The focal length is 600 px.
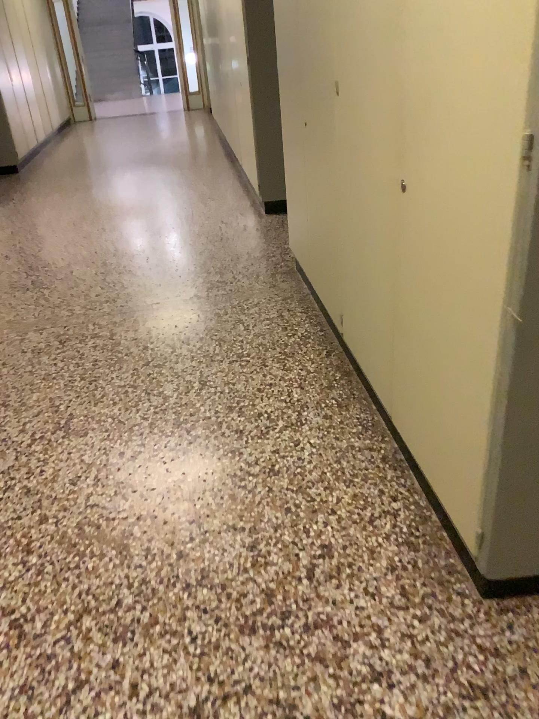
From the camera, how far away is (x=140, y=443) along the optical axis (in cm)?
232

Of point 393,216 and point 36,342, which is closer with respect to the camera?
point 393,216

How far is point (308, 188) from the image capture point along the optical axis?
108 inches

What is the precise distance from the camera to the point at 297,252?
10.3ft

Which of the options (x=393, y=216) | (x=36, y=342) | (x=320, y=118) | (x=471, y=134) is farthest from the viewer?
(x=36, y=342)

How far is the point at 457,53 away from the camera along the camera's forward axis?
1.20 metres

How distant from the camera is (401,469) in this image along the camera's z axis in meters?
2.05

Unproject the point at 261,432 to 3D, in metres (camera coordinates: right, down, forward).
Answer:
(-0.03, 0.31, 2.31)

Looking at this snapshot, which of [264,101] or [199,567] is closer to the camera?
[199,567]

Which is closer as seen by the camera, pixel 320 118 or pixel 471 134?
pixel 471 134

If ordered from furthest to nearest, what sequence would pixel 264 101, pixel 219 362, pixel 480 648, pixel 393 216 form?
pixel 264 101
pixel 219 362
pixel 393 216
pixel 480 648

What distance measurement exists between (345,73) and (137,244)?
9.35 ft

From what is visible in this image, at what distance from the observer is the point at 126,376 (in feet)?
9.18

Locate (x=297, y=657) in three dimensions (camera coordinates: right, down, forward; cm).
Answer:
(7, 76, 148)

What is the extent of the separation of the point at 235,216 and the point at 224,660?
3.88 meters

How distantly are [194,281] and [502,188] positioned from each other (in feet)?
9.37

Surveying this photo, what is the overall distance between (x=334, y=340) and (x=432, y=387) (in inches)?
50.6

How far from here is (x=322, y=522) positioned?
1.87 metres

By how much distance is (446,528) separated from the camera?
1.71 meters

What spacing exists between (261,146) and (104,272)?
4.47 ft

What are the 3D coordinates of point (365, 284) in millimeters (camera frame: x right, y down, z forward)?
(346, -243, 2139)

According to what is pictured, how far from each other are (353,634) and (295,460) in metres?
0.72

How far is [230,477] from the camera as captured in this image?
2.10 metres
